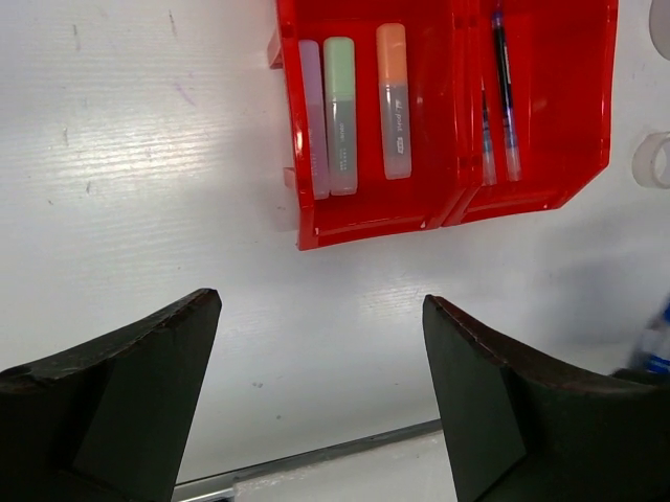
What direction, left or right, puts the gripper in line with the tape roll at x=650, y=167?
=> Easy: right.
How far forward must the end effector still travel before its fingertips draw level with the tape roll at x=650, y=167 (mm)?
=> 243 millimetres in the pointing direction.
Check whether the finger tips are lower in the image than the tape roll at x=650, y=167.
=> Yes.
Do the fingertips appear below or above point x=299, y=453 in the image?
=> The fingertips appear above point x=299, y=453 in the image.
